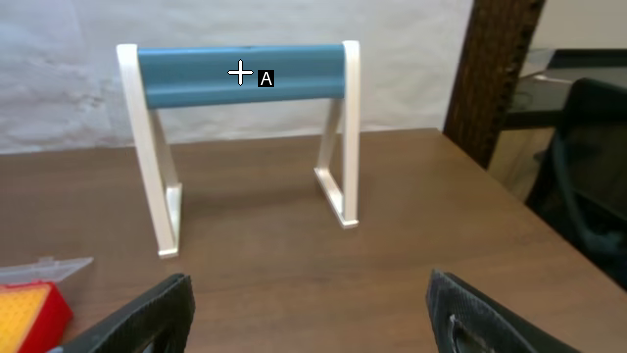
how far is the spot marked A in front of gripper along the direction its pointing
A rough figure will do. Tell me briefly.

Still 36 centimeters.

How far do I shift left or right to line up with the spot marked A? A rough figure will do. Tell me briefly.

10 centimeters to the left to line up with the spot marked A.

